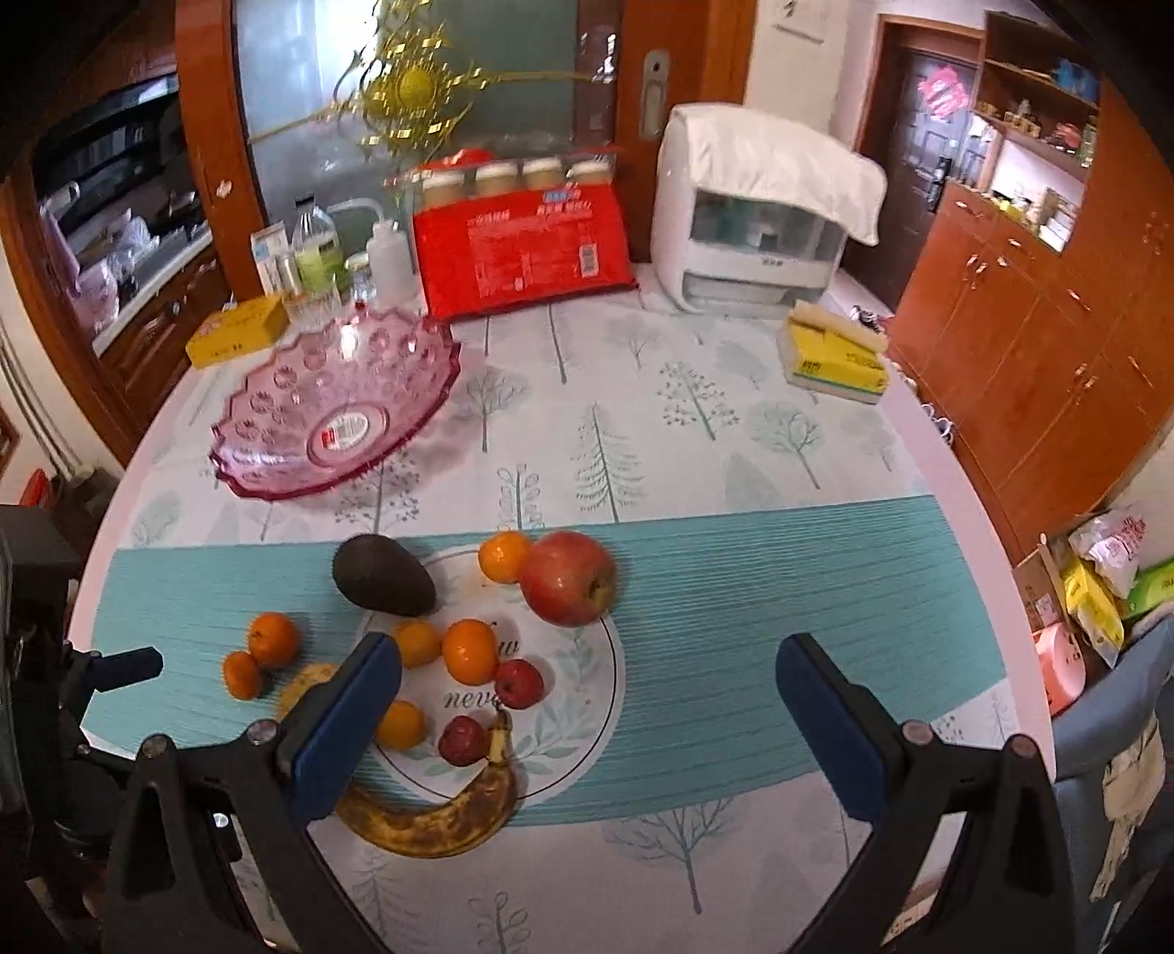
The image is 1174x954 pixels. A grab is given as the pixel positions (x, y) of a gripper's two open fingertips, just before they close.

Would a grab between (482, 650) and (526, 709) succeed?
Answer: No

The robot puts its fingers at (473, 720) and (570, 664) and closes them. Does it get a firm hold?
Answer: No

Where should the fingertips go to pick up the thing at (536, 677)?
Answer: [[435, 686], [537, 644]]

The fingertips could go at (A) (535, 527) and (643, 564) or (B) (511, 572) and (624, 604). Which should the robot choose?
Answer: B

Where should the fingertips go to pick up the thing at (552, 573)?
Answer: [[507, 585], [631, 584]]

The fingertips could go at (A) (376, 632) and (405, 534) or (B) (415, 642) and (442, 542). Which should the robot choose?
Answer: A

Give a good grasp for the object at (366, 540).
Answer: [[375, 630], [393, 534]]

